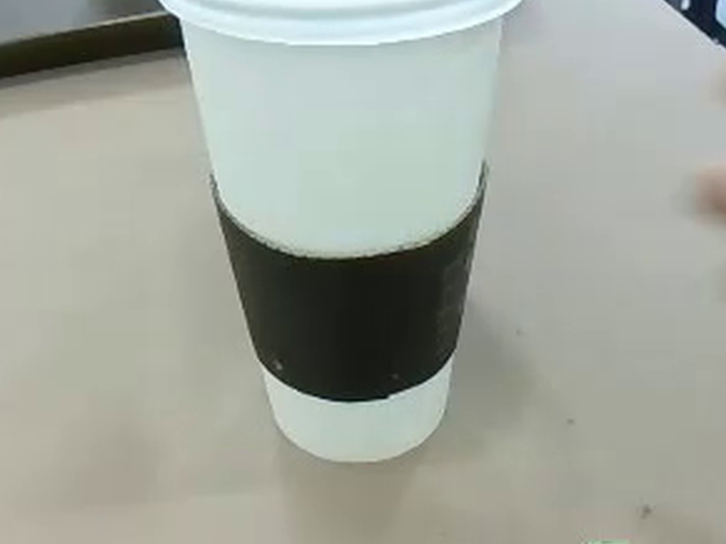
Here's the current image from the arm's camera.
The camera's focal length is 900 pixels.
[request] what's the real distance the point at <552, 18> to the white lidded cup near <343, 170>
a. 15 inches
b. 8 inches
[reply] a
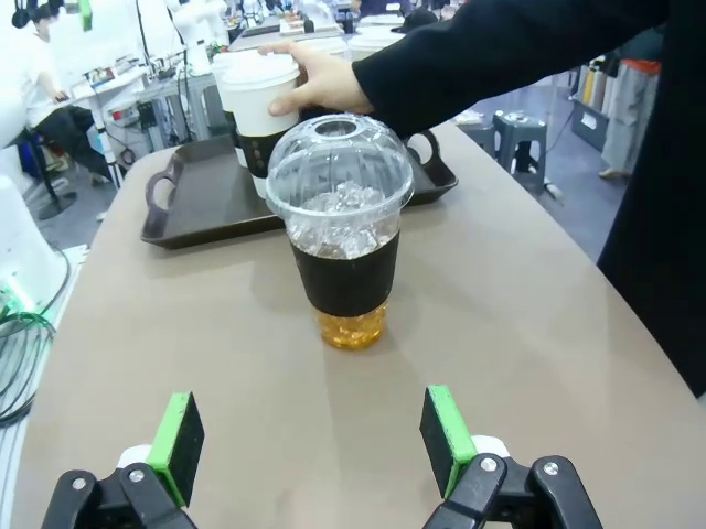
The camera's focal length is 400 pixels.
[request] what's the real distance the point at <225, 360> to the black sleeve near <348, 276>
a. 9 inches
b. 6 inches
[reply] b
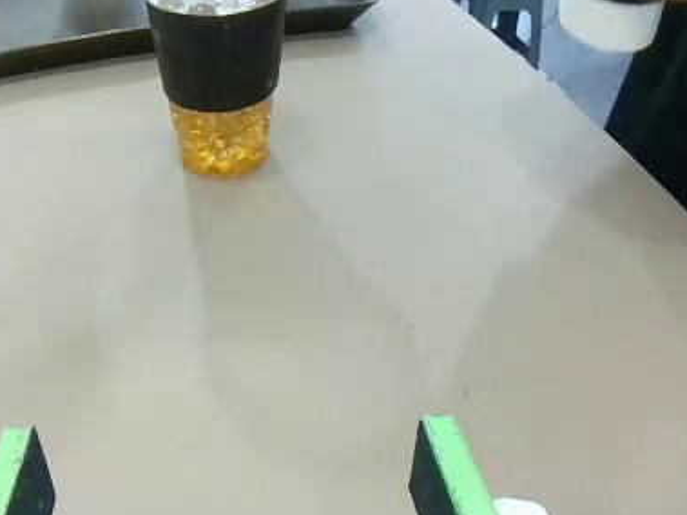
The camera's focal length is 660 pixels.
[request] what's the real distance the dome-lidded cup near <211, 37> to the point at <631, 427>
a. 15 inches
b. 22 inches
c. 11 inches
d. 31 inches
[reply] c
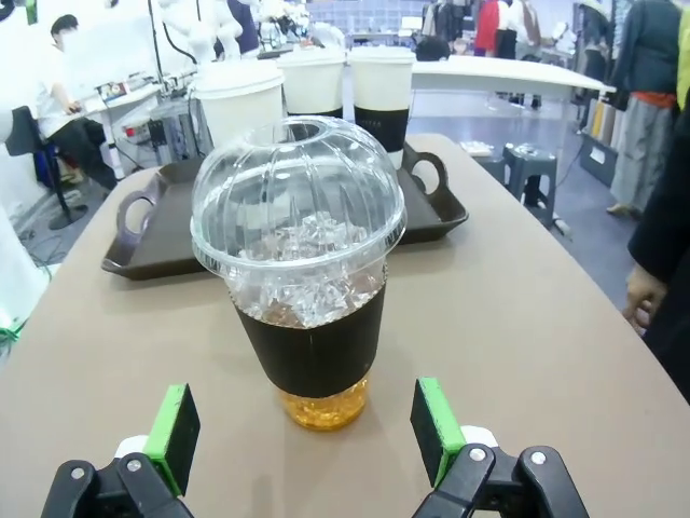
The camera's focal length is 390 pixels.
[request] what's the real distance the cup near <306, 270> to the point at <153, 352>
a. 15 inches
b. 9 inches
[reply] b
